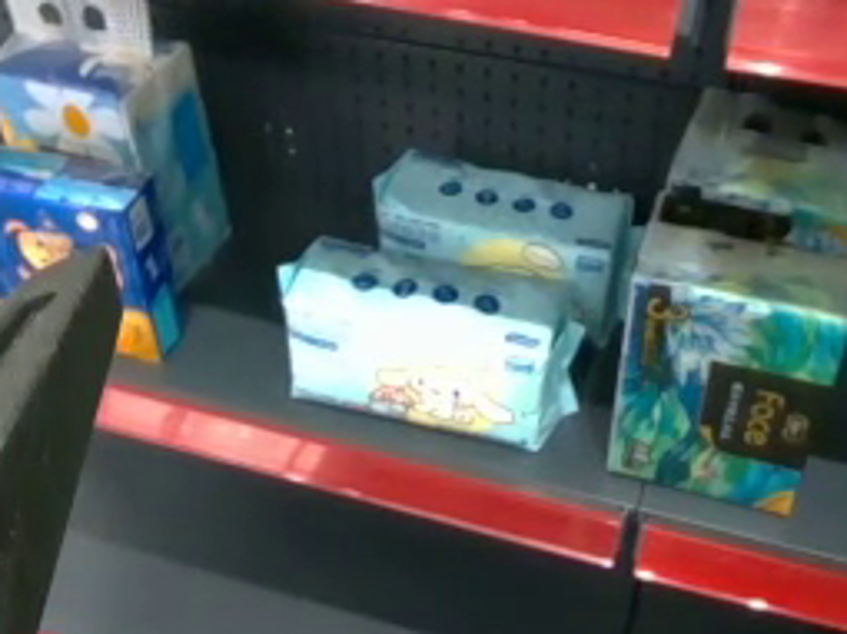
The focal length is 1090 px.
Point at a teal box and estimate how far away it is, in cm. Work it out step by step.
Pixel: (436, 340)
Endpoints: (284, 310), (570, 373)
Apparent size = sqrt((570 - 284)^2 + (373 - 310)^2) = 293 px
Actual size ≈ 20.9 cm
Depth = focal length * actual size / apparent size = 1090 * 20.9 / 293 = 77.8 cm
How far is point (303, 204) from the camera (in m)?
0.986
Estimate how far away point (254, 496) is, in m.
1.223
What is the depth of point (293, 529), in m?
1.189
